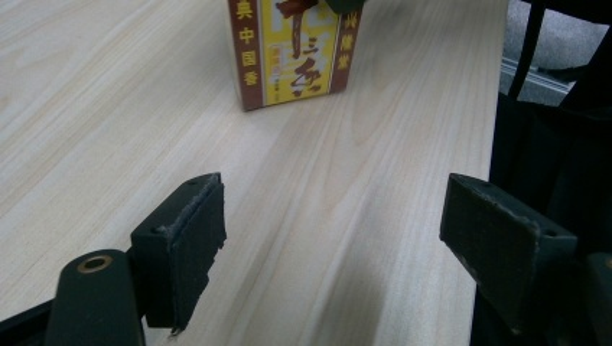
**Question:** Need the closer of the spot at pixel x=72, y=185 and the spot at pixel x=531, y=178 to the camera. Tell me briefly.
**Answer:** Going with the spot at pixel x=72, y=185.

**Question:** How far is it from the spot at pixel x=351, y=326 over to the spot at pixel x=72, y=185 (centimetres)? Tell me briefly.
**Answer:** About 13.3 centimetres.

**Question:** I need the actual distance from the spot at pixel x=273, y=175 to the spot at pixel x=23, y=179, not the on-screen one. Use centimetres. Answer in a sentence.
**Answer:** The distance is about 10.9 centimetres.

**Question:** Camera-to-spot at pixel x=23, y=179 range (centimetres)? Tell me briefly.
**Answer:** Roughly 13.7 centimetres.

**Question:** I need to know which is nearer the camera, the spot at pixel x=391, y=173 or the spot at pixel x=381, y=278. Tell me briefly.
**Answer:** Going with the spot at pixel x=381, y=278.

**Question:** So how far away from us is the spot at pixel x=273, y=175 in this picture (centimetres)? Answer in a sentence.
**Answer:** It's 15.0 centimetres away.

**Question:** how far between the spot at pixel x=391, y=173 and the spot at pixel x=381, y=278
Use centimetres. Answer in a sentence.
**Answer:** It's about 5.2 centimetres.

